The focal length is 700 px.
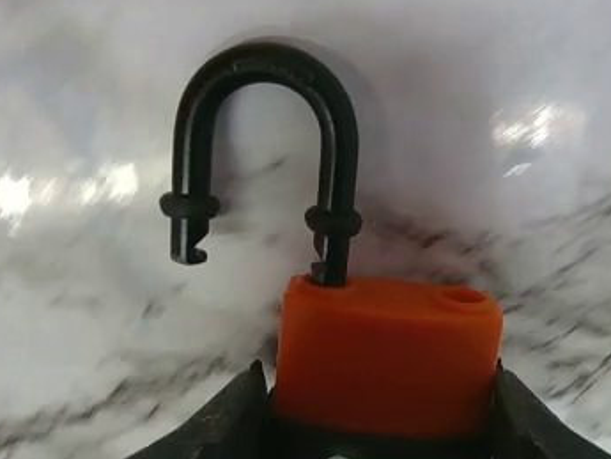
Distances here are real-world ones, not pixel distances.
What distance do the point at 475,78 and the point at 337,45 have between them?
0.025 metres

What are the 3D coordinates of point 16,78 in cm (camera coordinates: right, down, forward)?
(-4.9, -2.6, 13.1)

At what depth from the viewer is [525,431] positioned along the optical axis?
0.324 feet

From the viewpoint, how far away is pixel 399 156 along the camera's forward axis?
5.24 inches

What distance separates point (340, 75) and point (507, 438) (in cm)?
6.9

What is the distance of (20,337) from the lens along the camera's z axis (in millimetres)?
159

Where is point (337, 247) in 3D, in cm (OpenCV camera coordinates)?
(0.6, 0.3, 13.0)

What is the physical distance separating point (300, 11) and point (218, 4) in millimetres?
13

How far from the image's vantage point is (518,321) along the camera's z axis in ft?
0.494

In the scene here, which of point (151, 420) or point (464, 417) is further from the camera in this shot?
point (151, 420)

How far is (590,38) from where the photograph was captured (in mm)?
120

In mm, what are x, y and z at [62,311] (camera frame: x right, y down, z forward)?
(-51, 18, 155)

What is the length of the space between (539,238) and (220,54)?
0.071 m

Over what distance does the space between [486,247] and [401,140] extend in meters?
0.030

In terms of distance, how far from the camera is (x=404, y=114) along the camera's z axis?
0.129 meters

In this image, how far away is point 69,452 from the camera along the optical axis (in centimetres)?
17.6

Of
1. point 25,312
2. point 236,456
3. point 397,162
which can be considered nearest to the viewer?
point 236,456

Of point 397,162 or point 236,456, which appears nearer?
point 236,456

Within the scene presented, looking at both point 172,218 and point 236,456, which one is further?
point 172,218

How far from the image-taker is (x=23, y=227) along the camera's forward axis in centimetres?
14.5

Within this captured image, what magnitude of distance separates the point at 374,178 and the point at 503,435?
54 millimetres

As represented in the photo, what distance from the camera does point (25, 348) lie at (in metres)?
0.160

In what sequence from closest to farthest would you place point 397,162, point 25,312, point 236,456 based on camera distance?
point 236,456 → point 397,162 → point 25,312
